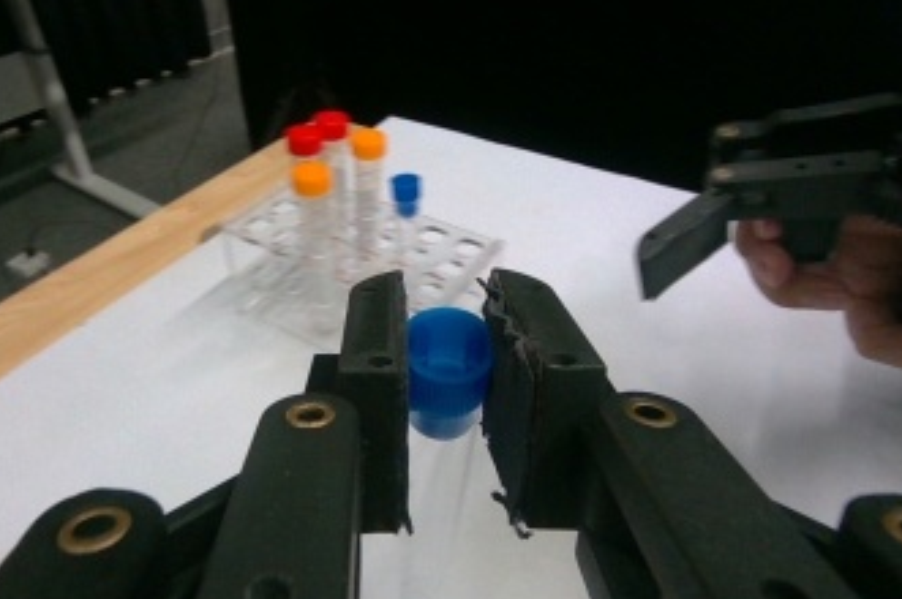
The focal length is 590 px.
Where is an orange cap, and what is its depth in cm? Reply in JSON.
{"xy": [312, 172], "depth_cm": 31.2}
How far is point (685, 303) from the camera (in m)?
0.41
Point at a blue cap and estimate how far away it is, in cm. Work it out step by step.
Position in the image: (451, 355)
Opposite edges: (451, 309), (451, 436)
Apparent size = 436 - 309 = 127 px
Physical size: about 2.1 cm
Depth = focal length * physical size / apparent size = 590 * 2.1 / 127 = 9.8 cm
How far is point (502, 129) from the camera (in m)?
1.12
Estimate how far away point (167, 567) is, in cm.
6.0
